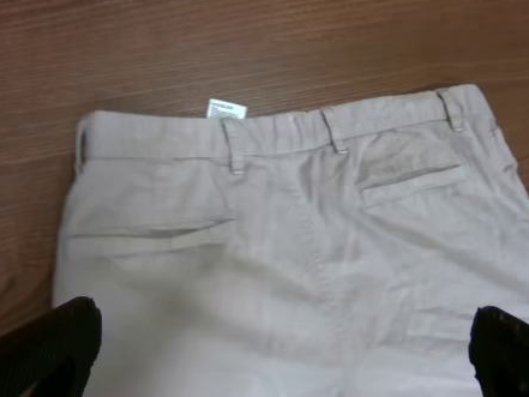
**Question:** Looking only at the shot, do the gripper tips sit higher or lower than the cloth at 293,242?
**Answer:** In the shot, the gripper tips appear lower than the cloth at 293,242.

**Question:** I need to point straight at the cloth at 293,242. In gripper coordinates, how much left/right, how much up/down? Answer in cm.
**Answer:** Move 0.5 cm to the right and 14.5 cm down.

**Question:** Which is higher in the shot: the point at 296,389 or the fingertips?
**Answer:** In the shot, the fingertips appear higher than the point at 296,389.

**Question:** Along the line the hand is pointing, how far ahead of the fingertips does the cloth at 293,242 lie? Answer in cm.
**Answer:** The cloth at 293,242: 24.1 cm.

